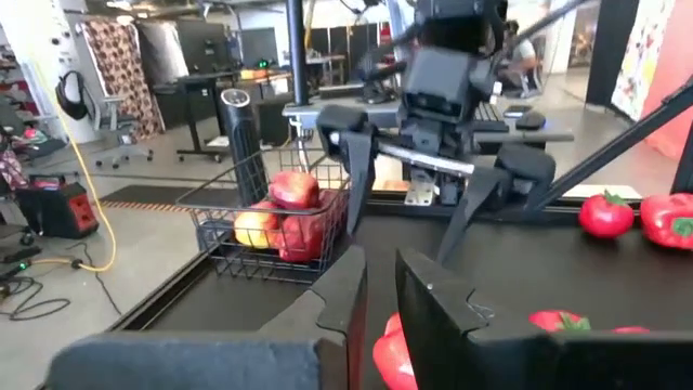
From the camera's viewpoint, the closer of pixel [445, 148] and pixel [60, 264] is pixel [445, 148].
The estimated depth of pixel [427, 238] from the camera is 0.593m.
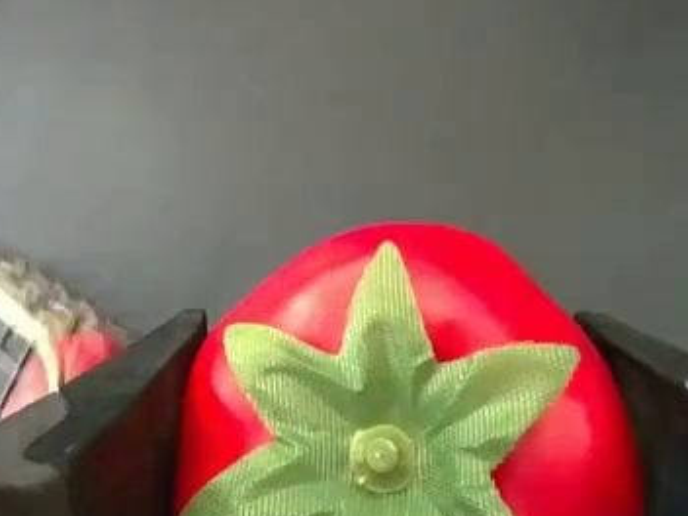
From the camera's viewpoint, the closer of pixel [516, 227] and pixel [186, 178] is pixel [516, 227].
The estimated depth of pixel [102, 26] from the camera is 0.428m.
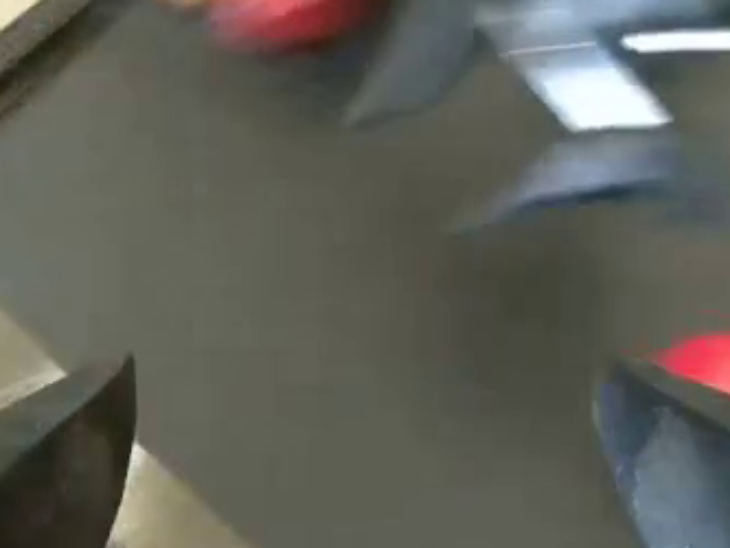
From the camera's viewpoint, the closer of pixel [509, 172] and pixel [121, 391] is pixel [121, 391].
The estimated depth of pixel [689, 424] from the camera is 0.088m.
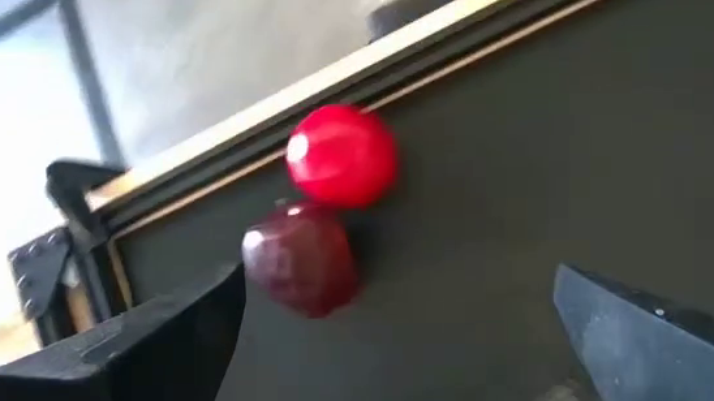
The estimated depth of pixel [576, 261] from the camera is 0.270m.
